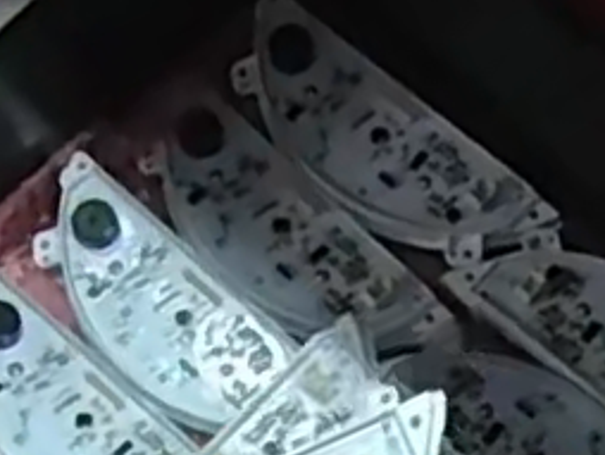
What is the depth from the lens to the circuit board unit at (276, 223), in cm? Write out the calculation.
Opposite edges: (175, 118), (424, 344)
Physical size parallel to the image plane ≈ 15.9 cm
Apparent size = sqrt((424 - 175)^2 + (344 - 118)^2) = 336 px
Focal length ≈ 1380 px
Distance = focal length * physical size / apparent size = 1380 * 15.9 / 336 = 65.3 cm
